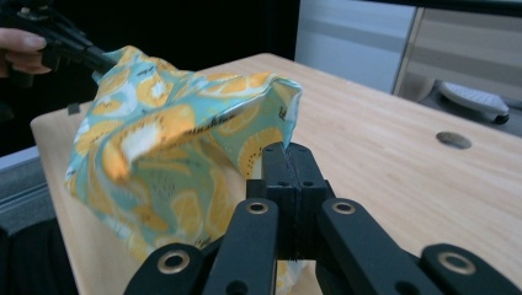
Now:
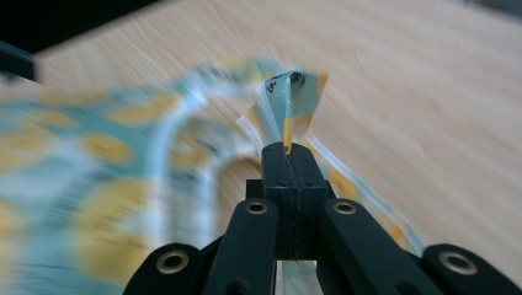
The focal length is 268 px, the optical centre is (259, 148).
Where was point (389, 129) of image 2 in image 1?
[316, 137]
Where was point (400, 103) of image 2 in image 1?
[323, 126]
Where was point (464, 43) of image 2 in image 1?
[360, 101]
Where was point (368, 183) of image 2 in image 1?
hidden
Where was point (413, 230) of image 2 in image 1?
[325, 176]
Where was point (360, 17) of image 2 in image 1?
[303, 88]
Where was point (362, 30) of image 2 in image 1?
[304, 94]
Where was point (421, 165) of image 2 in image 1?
[332, 151]
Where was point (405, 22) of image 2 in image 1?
[329, 91]
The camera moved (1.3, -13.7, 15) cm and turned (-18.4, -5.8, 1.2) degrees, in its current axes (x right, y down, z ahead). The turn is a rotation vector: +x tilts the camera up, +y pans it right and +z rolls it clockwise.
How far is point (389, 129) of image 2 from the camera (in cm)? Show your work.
In image 1: (316, 137)
Lens distortion: small
Corrected for the turn = (316, 137) rotated by (18.4, 5.8, -1.2) degrees = (349, 43)
Shift in y = 43 − 129 = -86 px
Pixels from centre = 43 − 148 = -105 px
Depth = (focal length × move down − pixels from centre × move ahead) ÷ shift = (268 × (-13.7) − (-105) × 15) ÷ (-86) = (-3671.6 − (-1575)) ÷ (-86) = -2096.6 ÷ (-86) = 24.4 cm
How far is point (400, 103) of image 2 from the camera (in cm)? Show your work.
In image 1: (323, 126)
Lens distortion: small
Corrected for the turn = (323, 126) rotated by (18.4, 5.8, -1.2) degrees = (358, 30)
Shift in y = 30 − 103 = -73 px
Pixels from centre = 30 − 148 = -118 px
Depth = (focal length × move down − pixels from centre × move ahead) ÷ shift = (268 × (-13.7) − (-118) × 15) ÷ (-73) = (-3671.6 − (-1770)) ÷ (-73) = -1901.6 ÷ (-73) = 26.0 cm
